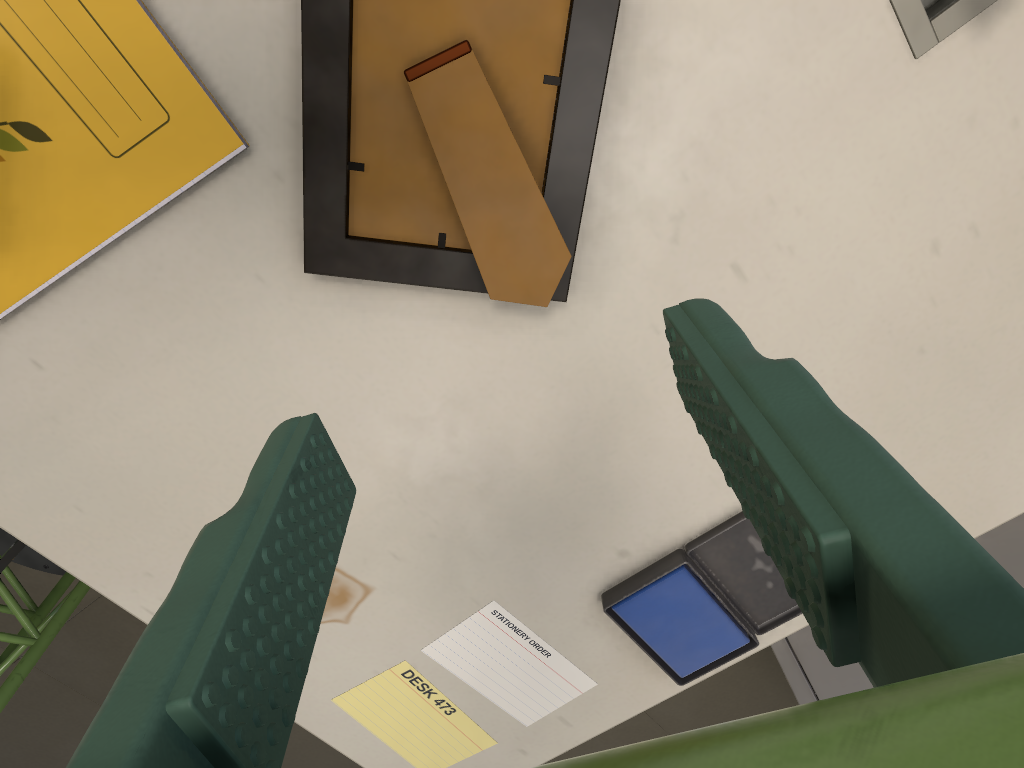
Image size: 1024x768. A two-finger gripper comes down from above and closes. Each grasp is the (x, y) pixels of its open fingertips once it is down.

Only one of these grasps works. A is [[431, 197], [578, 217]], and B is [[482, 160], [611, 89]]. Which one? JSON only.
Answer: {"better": "A", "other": "finger_hits_object"}

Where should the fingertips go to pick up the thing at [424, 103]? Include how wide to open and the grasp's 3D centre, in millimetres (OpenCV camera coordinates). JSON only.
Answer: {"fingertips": [[435, 211], [552, 159]], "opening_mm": 65, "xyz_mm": [-10, -101, 336]}

